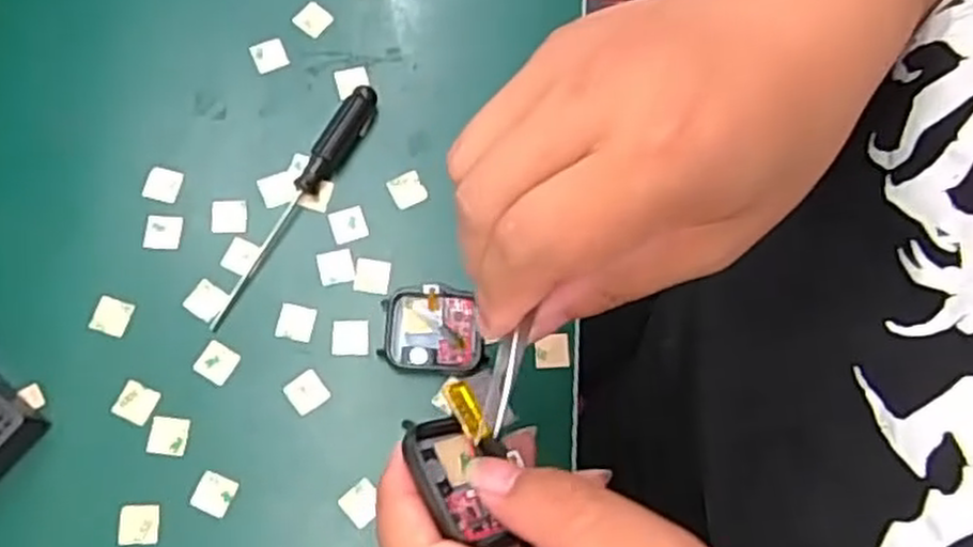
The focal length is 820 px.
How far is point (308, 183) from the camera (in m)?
0.373
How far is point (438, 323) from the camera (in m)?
0.360
